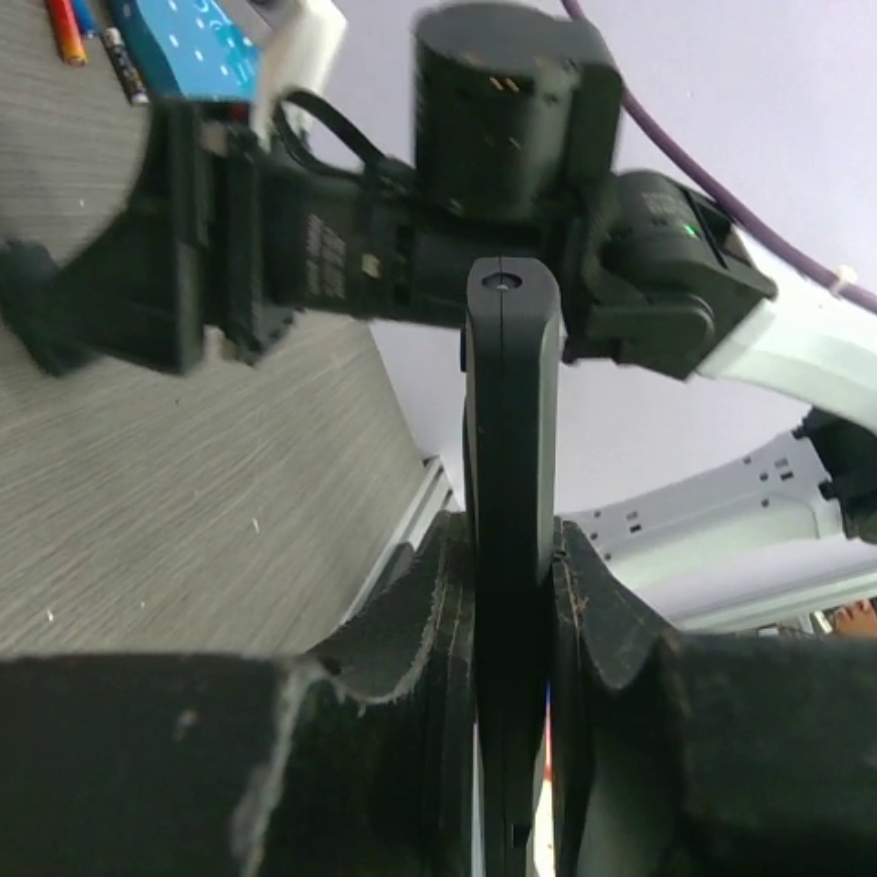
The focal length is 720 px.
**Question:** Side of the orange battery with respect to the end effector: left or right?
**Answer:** Left

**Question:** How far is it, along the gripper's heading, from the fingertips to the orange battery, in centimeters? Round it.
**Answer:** Approx. 33 centimetres

